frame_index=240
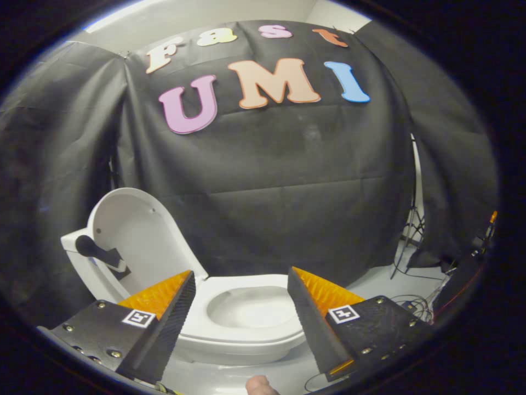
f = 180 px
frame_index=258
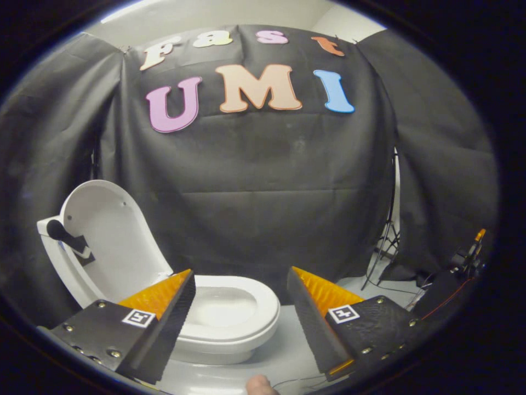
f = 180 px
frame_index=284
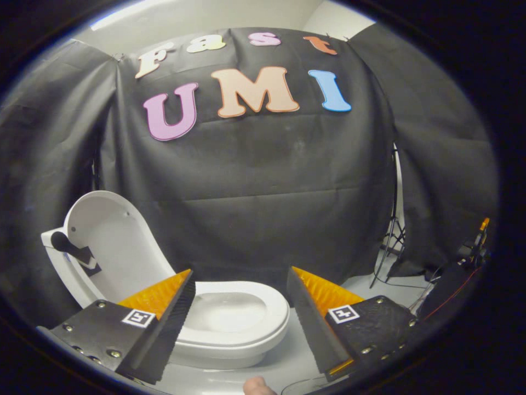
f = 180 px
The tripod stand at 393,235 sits 88.2 centimetres from the camera.
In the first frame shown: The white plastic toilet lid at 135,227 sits 40.4 centimetres from the camera.
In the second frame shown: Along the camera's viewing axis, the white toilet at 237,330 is 28.4 centimetres out.
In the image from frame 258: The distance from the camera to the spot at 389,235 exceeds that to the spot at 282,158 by 21.4 centimetres.
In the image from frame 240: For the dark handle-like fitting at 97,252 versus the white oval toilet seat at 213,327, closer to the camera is the dark handle-like fitting.
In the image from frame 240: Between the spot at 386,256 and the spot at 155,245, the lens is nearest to the spot at 155,245.
